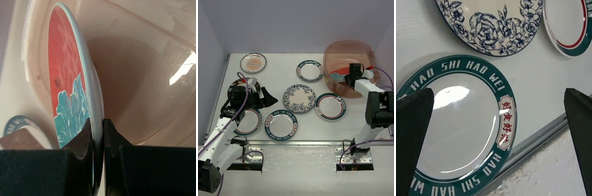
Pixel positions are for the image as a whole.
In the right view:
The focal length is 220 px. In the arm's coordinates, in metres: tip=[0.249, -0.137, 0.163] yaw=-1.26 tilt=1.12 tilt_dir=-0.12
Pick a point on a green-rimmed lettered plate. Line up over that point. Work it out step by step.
Green-rimmed lettered plate: pixel (460, 124)
Where the gripper would land: (416, 88)
Offset right in the image ≈ 0.061 m
Offset up in the image ≈ -0.051 m
Image right, in the arm's axes = (cos(yaw), sin(yaw)) = (cos(-1.26), sin(-1.26)) = (0.306, -0.952)
Image up, in the arm's axes = (-sin(yaw), cos(yaw)) = (0.952, 0.306)
Move = offset right × image right + offset up × image up = 0.061 × (0.306, -0.952) + (-0.051) × (0.952, 0.306) = (-0.030, -0.074) m
Goal = tip + move = (0.249, -0.137) + (-0.030, -0.074) = (0.219, -0.211) m
Distance to move = √((-0.030)² + (-0.074)²) = 0.080 m
Already lined up (within 0.02 m)? 0.080 ≥ 0.02, so no
